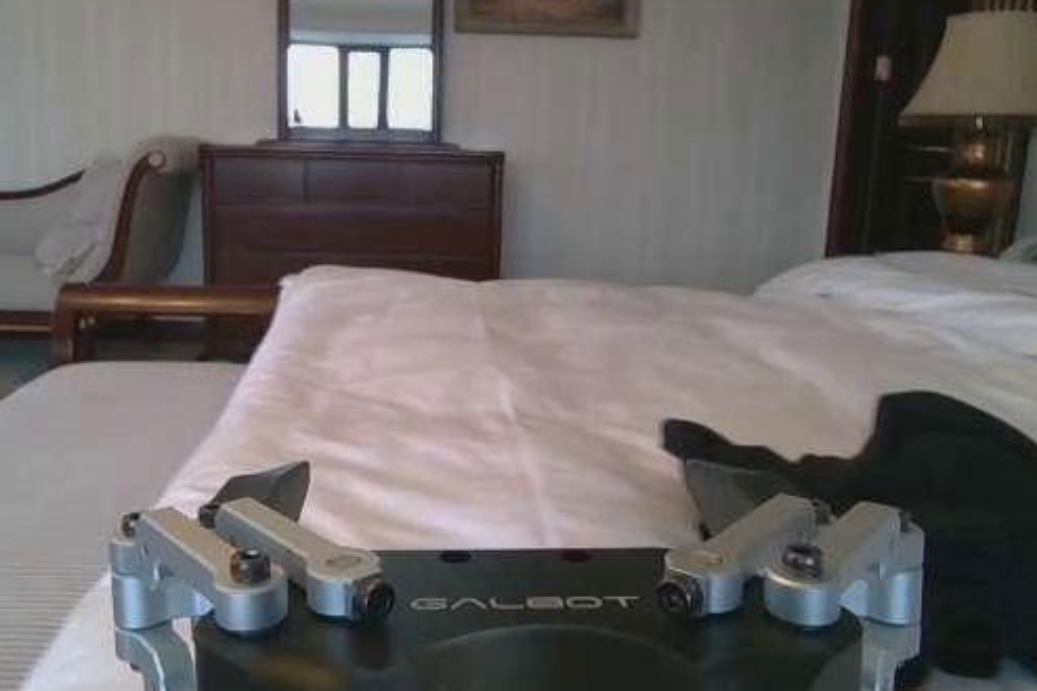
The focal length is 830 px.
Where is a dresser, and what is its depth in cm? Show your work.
Location: (294, 204)
Opposite edges: (204, 215), (499, 207)
Size in the image = √((499 - 204)² + (215 - 207)²) = 295 px
Physical size ≈ 113.4 cm
Distance from the camera = focal length × physical size / size in the image = 830 × 113.4 / 295 = 319.1 cm
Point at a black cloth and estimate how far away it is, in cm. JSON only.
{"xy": [981, 488], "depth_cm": 55.4}
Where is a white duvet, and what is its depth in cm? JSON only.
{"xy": [462, 414], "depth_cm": 82.9}
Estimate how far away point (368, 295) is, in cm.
145.1
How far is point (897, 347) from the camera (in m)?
1.186
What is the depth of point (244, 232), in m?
3.167
